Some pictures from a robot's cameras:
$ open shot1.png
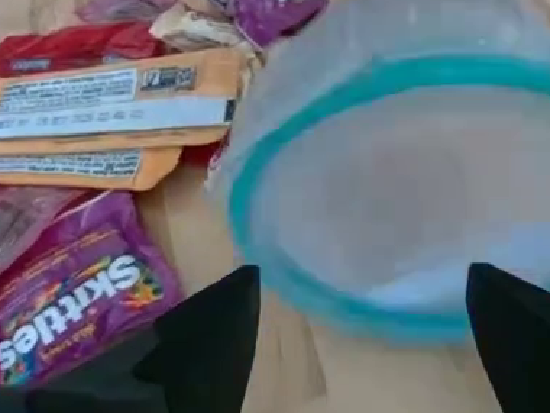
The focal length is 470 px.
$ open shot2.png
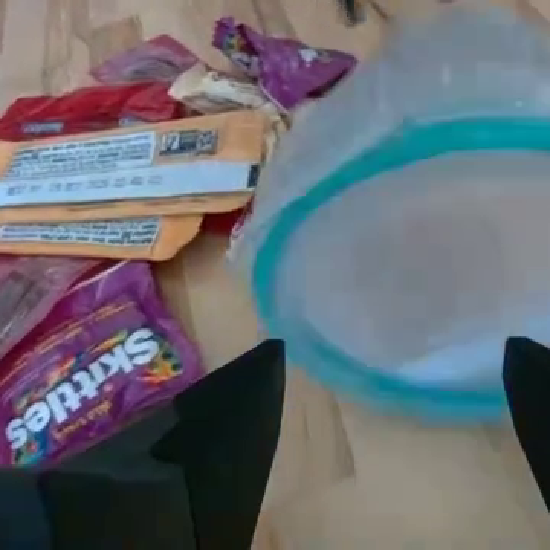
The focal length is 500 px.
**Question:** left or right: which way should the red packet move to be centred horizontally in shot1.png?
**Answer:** right

